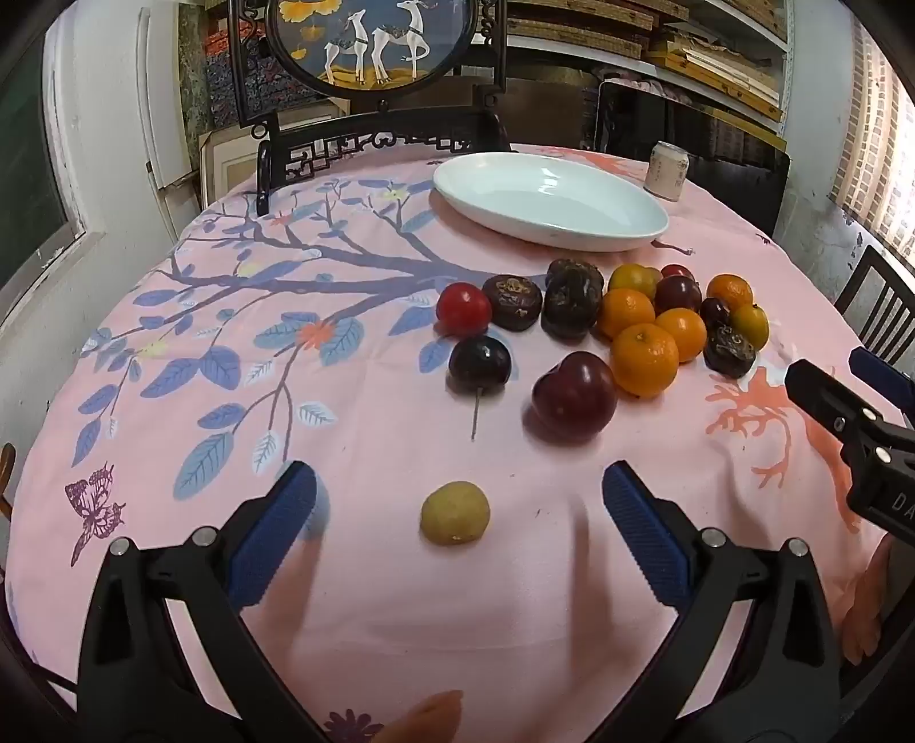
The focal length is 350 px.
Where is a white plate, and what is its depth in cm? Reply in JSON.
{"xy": [541, 199], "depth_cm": 36.4}
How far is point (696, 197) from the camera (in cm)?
47.7
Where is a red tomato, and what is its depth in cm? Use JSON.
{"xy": [462, 310], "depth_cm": 19.7}
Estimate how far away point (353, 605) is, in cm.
10.6
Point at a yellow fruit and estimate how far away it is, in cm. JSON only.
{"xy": [624, 308], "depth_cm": 19.2}
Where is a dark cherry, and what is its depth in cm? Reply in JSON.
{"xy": [481, 362], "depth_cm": 17.0}
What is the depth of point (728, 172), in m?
1.315
